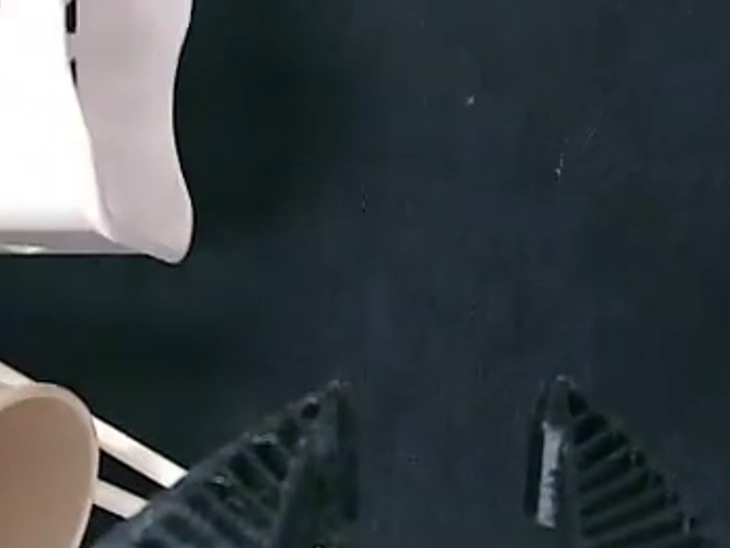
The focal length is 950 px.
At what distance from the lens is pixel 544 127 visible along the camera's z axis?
229mm

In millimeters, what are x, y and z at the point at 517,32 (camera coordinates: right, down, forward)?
(37, -58, 230)

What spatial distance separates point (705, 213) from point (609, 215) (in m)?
0.023

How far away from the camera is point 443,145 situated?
230mm

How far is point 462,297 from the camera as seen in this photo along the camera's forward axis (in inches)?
9.03

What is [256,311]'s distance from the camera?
232 mm

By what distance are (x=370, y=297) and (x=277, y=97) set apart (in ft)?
0.175

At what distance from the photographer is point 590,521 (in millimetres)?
103

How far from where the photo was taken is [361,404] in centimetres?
23.0

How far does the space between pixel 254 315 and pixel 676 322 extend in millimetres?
102

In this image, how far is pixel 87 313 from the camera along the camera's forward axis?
9.23 inches

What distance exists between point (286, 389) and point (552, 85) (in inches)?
3.86

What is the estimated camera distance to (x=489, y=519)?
0.228m

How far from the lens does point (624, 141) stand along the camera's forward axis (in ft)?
0.747

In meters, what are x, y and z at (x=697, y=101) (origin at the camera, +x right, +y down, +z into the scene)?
(0.080, -0.041, 0.227)

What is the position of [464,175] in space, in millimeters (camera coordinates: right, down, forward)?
(24, -24, 230)

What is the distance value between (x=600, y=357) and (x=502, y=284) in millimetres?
30

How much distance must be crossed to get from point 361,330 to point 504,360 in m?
0.035
